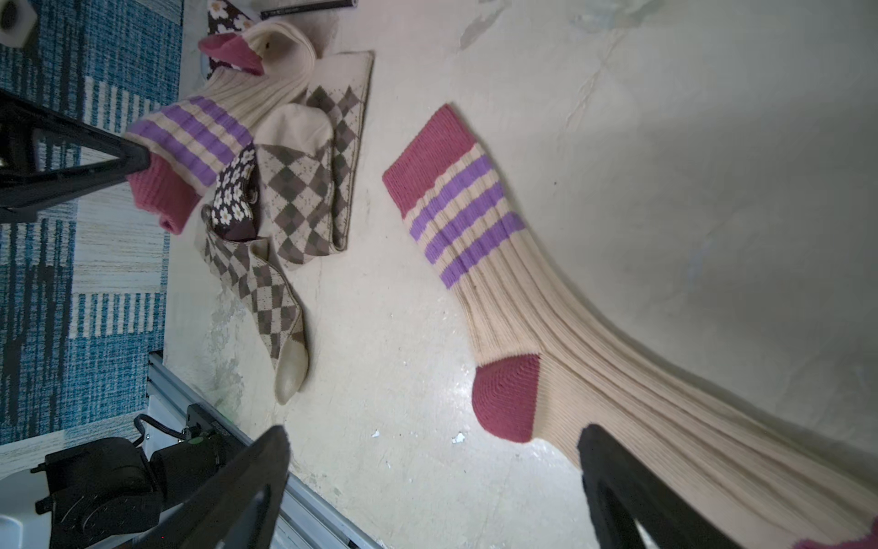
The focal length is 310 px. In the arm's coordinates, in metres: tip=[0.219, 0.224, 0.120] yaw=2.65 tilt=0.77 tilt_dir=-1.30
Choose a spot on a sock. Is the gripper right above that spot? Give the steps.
Sock: pixel (562, 376)
Spot straight below the gripper: (530, 379)
Error right in the image ≈ 0.015 m
Error up in the image ≈ 0.001 m
Image right, in the arm's axes = (cos(yaw), sin(yaw)) = (cos(2.65), sin(2.65)) = (-0.882, 0.472)
Image up, in the arm's axes = (-sin(yaw), cos(yaw)) = (-0.472, -0.882)
Move = error right × image right + error up × image up = 0.015 × (-0.882, 0.472) + 0.001 × (-0.472, -0.882) = (-0.014, 0.006) m
Goal = tip + move = (0.219, 0.224) + (-0.014, 0.006) = (0.205, 0.230) m
Length of the move = √((-0.014)² + 0.006²) = 0.015 m
Lined up (within 0.02 m)? 0.015 < 0.02, so yes
